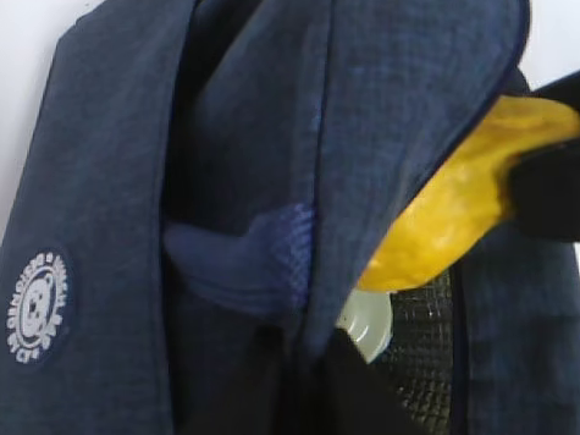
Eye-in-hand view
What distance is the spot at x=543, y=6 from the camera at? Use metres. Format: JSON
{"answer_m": 0.474}
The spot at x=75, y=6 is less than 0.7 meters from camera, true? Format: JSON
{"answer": true}
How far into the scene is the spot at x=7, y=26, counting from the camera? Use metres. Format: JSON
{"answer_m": 0.336}
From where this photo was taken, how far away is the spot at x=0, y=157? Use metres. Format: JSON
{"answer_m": 0.318}
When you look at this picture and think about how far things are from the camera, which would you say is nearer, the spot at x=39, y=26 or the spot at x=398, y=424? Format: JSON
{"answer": "spot at x=398, y=424"}
